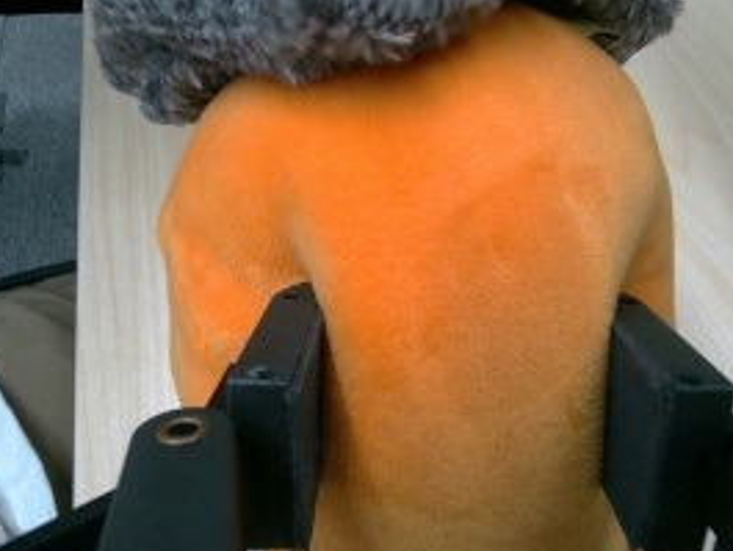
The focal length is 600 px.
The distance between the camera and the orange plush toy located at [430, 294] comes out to 8.0 cm.
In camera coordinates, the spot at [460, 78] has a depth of 8.4 cm.
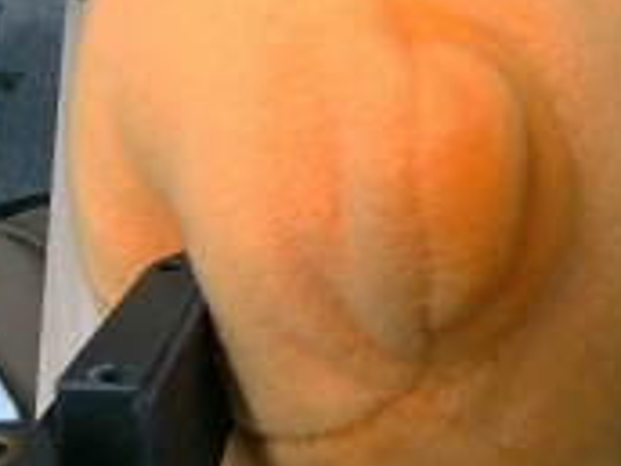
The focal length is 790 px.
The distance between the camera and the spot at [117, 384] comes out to 7.0 cm.
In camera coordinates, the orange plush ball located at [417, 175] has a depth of 7.0 cm.
